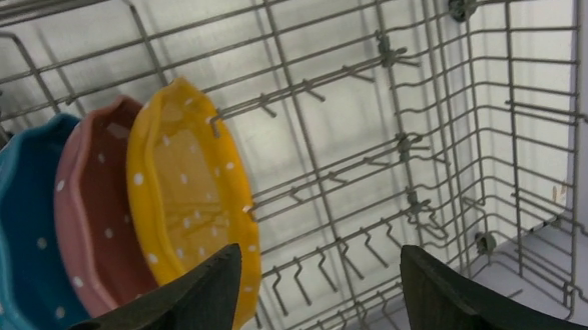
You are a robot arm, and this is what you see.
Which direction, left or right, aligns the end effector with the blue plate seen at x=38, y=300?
left
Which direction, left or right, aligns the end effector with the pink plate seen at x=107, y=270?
left
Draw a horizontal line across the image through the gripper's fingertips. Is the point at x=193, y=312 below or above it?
below
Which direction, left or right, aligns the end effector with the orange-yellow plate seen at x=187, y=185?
left
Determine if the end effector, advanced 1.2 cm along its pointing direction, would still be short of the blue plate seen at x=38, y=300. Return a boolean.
true
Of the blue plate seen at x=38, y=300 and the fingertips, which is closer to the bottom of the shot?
the blue plate seen at x=38, y=300
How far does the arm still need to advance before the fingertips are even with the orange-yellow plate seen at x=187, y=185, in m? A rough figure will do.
0.12 m
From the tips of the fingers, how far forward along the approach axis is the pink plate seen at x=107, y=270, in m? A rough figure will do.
0.04 m
